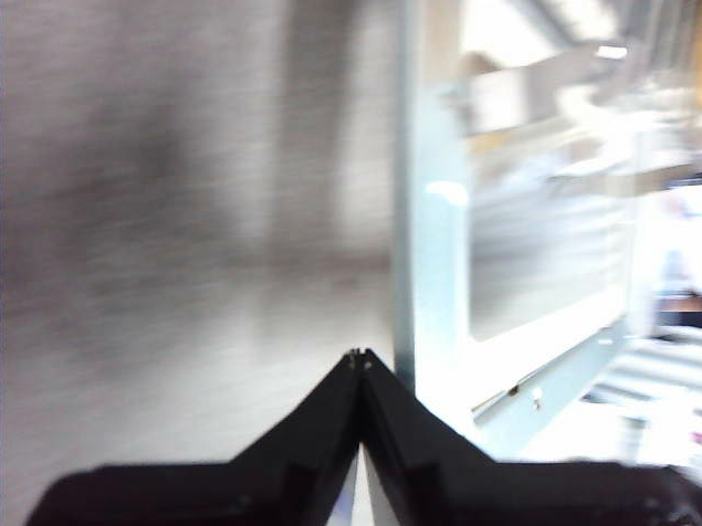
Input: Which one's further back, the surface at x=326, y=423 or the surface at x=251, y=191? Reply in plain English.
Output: The surface at x=251, y=191 is deeper.
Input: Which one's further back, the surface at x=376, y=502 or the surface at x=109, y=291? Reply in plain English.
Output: The surface at x=109, y=291 is deeper.
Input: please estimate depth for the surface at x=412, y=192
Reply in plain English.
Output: 0.142 m.
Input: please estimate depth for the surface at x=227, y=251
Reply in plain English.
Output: It's 0.148 m away.
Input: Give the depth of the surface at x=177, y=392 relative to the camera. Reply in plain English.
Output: Somewhere near 0.143 m.
